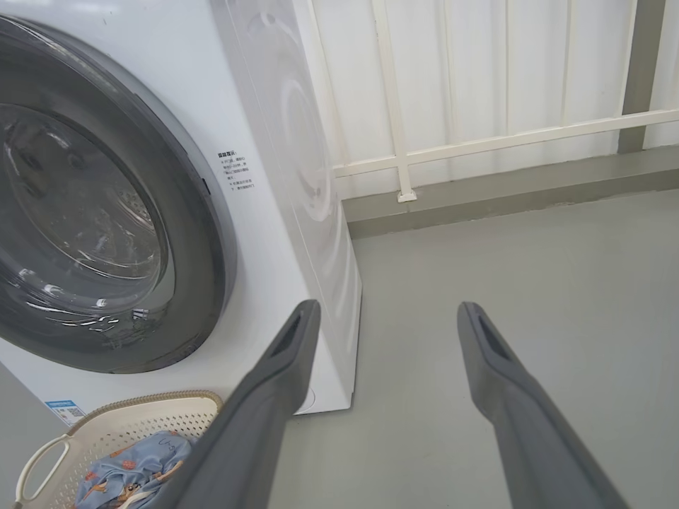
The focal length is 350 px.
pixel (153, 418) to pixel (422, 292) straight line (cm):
60.7
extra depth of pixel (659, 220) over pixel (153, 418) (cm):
20.0
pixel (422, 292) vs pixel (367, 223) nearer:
pixel (422, 292)
